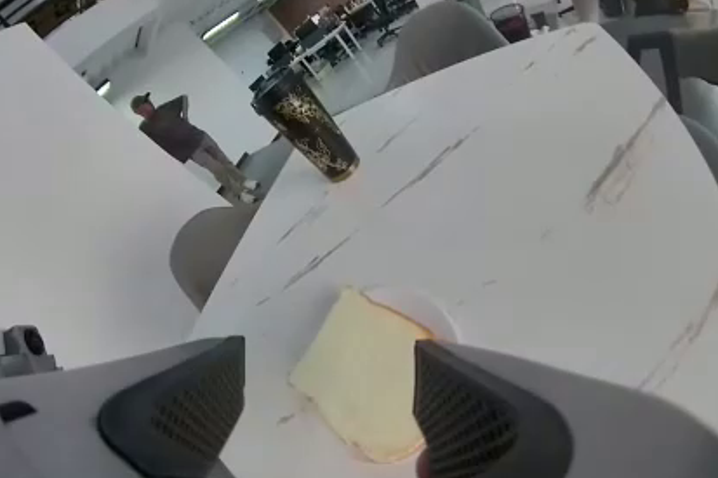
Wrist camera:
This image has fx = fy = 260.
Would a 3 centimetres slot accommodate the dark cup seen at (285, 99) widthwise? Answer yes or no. No
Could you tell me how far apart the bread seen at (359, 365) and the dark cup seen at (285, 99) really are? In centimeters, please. 33.0
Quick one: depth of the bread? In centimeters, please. 22.3
